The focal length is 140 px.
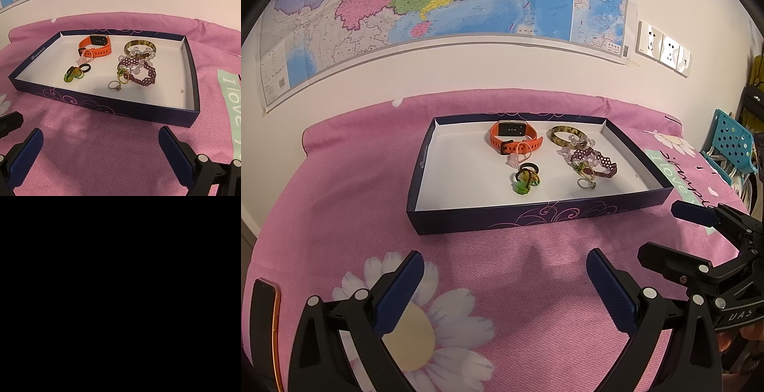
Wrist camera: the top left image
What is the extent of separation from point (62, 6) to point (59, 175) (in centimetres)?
44.6

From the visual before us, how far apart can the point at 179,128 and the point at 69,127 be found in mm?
133

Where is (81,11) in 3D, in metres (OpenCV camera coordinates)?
(-0.108, -0.255, 0.356)

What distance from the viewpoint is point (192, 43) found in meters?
0.279

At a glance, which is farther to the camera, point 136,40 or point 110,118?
point 136,40

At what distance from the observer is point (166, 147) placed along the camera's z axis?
3.98 inches

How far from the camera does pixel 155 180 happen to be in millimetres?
119

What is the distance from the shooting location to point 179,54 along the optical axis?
0.255 meters

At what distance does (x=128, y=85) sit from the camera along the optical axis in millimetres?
207

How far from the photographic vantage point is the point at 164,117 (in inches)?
6.02

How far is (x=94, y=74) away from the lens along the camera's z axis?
9.00 inches

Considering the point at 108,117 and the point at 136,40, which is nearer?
the point at 108,117

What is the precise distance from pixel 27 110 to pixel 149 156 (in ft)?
0.602

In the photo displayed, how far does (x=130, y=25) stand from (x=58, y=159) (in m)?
0.340

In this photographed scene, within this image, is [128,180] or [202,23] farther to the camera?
[202,23]

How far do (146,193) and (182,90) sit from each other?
0.478ft

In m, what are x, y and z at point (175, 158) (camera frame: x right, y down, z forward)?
(0.038, 0.040, 0.085)

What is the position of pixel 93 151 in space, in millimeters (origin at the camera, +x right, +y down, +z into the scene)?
(-27, 58, 145)

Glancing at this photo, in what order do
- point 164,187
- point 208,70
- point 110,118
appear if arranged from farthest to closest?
1. point 208,70
2. point 110,118
3. point 164,187

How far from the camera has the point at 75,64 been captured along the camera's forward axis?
0.823ft

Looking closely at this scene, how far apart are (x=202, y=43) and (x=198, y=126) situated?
25.8 centimetres

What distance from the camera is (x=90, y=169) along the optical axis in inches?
5.13

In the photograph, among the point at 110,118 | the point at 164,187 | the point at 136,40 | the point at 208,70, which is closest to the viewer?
the point at 164,187
